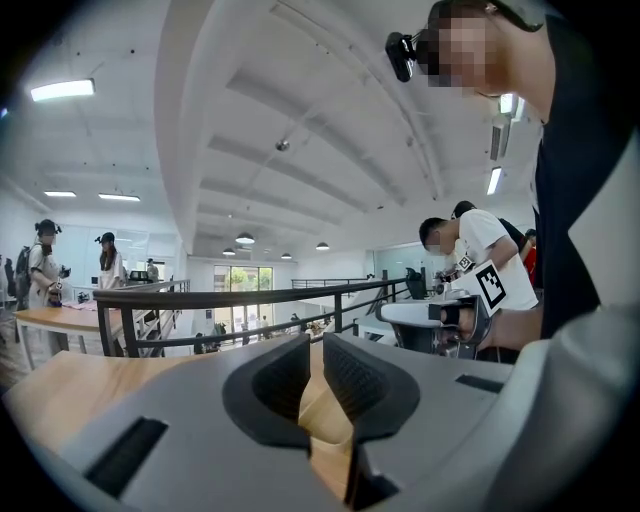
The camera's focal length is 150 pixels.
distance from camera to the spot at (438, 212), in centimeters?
415.6 cm
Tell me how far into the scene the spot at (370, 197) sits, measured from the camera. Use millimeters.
4957 mm
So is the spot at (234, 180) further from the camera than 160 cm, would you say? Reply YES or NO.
YES
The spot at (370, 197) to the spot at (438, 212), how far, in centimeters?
239.1 cm
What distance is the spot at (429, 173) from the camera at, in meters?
2.875 m
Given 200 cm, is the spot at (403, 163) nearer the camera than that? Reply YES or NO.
NO
